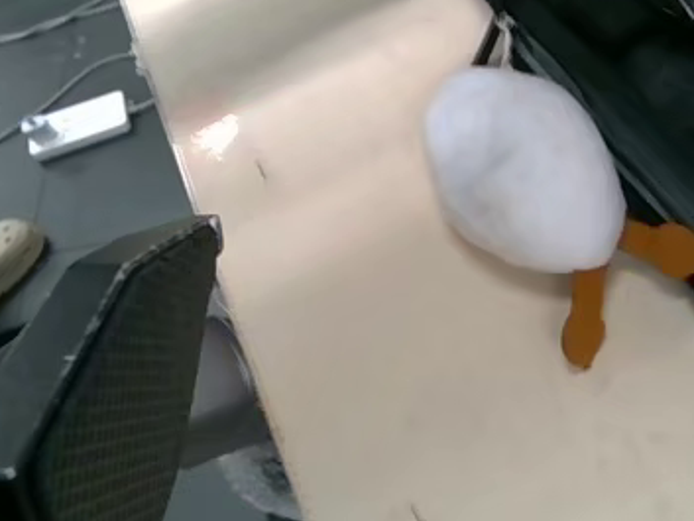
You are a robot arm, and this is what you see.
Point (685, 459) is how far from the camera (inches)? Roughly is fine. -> 9 inches
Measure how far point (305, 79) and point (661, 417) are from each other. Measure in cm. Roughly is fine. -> 20 centimeters
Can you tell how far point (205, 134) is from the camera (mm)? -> 339 millimeters
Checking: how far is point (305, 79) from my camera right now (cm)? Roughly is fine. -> 35 centimeters
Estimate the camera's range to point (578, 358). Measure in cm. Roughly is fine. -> 25 centimeters
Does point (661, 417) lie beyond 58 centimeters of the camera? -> No
